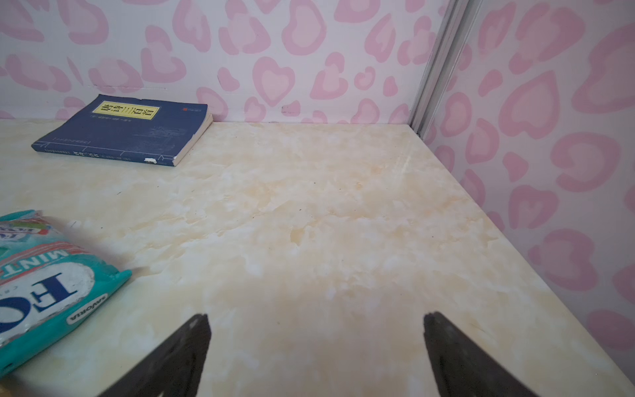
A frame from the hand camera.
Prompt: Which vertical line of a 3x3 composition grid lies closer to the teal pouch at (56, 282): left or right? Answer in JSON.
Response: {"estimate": "left"}

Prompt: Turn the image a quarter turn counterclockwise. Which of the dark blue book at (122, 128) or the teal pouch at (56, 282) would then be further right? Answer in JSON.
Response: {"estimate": "the teal pouch"}

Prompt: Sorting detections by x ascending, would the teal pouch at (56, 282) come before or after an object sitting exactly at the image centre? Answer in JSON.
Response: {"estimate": "before"}

